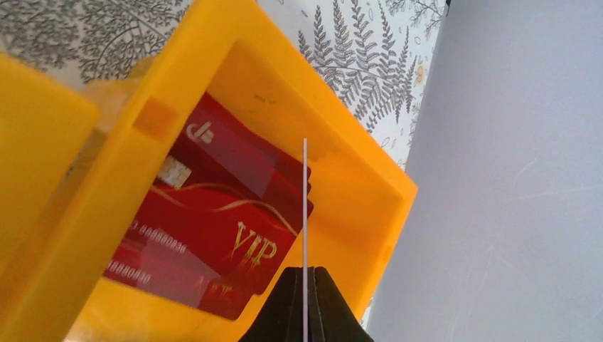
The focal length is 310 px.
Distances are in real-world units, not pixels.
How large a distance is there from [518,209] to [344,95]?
0.208m

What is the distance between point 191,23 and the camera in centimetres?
6.1

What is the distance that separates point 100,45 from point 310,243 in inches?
4.83

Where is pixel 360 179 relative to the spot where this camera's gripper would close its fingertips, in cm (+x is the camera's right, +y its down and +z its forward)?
(2.3, -3.1, 3.8)

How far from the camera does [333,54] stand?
7.76 inches

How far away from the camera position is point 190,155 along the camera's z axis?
0.356ft

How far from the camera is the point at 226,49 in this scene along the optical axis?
0.223ft

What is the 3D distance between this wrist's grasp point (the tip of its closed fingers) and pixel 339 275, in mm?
48

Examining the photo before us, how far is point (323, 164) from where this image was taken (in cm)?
13.7

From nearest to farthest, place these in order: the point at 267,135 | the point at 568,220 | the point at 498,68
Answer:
1. the point at 267,135
2. the point at 568,220
3. the point at 498,68

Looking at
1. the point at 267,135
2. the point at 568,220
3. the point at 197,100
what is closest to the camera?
the point at 197,100

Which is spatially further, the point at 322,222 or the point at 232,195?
the point at 322,222

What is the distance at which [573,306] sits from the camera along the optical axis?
25.2 cm

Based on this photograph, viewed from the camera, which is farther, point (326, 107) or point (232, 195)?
point (232, 195)

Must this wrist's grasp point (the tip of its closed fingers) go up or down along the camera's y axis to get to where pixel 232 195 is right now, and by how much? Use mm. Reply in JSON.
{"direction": "up", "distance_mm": 25}

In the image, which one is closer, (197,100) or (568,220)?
(197,100)

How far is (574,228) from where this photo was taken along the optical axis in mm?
256

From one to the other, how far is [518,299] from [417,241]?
0.104 meters

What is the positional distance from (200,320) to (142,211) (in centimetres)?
7.1

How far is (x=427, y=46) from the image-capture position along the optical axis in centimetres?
27.4

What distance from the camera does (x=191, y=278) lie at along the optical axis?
12.6 centimetres

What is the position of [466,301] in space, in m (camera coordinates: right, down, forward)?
(0.165, 0.129, 0.307)

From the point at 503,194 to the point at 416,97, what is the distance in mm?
128

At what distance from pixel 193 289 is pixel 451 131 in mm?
306

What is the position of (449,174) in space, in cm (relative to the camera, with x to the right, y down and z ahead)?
(15.9, 0.0, 32.9)

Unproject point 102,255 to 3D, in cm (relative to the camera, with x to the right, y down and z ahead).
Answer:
(-3.8, 1.5, 5.7)

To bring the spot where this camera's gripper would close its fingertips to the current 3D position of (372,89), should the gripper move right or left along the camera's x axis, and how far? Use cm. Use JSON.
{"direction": "right", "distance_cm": 5.1}
